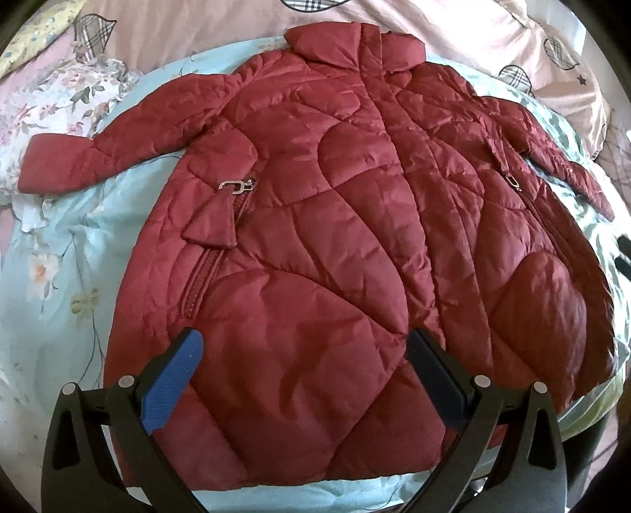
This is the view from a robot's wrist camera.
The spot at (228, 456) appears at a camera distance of 11 cm.
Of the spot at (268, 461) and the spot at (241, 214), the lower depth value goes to the spot at (268, 461).
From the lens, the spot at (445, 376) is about 7 cm away.
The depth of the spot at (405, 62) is 30 cm.
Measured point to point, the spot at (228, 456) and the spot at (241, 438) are 2 cm apart.
